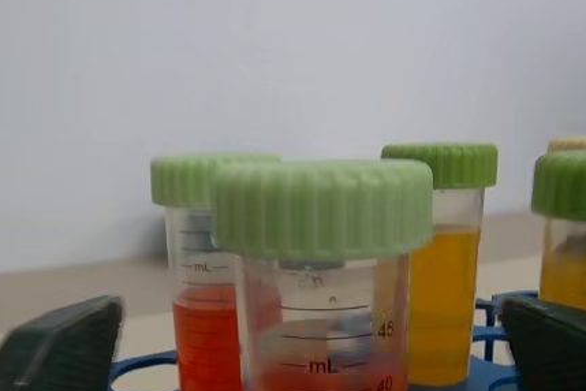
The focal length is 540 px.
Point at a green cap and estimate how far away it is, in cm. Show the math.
Location: (332, 209)
Edges: (213, 210), (430, 210)
Size in the image = 430 − 213 = 217 px
Physical size ≈ 3.6 cm
Depth = focal length × physical size / size in the image = 540 × 3.6 / 217 = 9.0 cm
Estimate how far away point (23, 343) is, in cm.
7.1
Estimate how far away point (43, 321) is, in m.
0.08
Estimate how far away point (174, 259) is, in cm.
17.3
